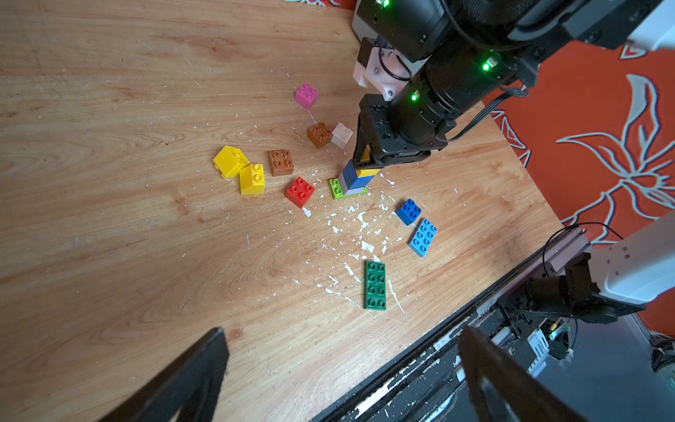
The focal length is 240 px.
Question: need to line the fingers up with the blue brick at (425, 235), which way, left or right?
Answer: Right for the blue brick at (425, 235).

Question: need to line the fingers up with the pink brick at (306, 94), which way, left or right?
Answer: Left for the pink brick at (306, 94).

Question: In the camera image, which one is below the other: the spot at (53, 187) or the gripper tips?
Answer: The gripper tips appear below the spot at (53, 187) in the camera image.

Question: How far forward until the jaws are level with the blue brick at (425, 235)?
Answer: Approx. 29 centimetres.

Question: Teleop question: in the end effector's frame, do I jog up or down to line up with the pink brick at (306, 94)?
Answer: The gripper should go up.

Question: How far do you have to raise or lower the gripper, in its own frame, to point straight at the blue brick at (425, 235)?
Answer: Move the gripper 15 centimetres down.

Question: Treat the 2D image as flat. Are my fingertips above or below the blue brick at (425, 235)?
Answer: In the 2D image, the fingertips are below the blue brick at (425, 235).

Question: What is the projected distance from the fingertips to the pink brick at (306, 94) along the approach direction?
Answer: 41 centimetres ahead.

